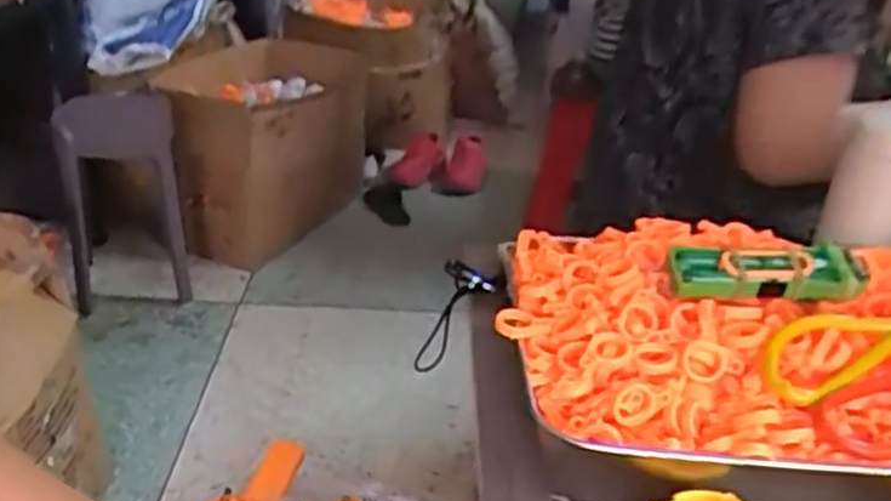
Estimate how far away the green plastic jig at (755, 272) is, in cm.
52.5
